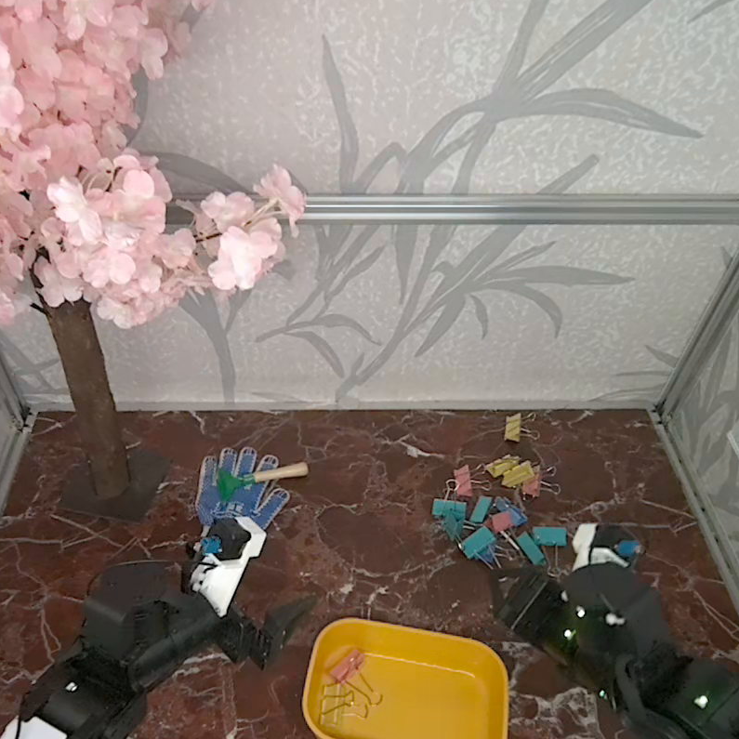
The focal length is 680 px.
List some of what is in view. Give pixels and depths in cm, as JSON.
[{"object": "yellow plastic storage tray", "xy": [448, 695], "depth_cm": 89.8}, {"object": "blue binder clip", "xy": [502, 506], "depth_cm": 105.7}, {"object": "teal binder clip", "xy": [453, 515], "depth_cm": 102.8}, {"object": "green wooden-handled garden tool", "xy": [230, 482], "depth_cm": 111.6}]
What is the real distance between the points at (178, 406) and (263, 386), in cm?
16.1
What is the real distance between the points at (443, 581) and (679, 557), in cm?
36.5
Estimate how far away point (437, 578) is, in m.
1.01
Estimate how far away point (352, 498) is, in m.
1.11
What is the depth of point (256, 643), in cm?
67.3
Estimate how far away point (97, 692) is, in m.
0.58
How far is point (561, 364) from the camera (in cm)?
121.9
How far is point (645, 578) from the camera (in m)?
1.01
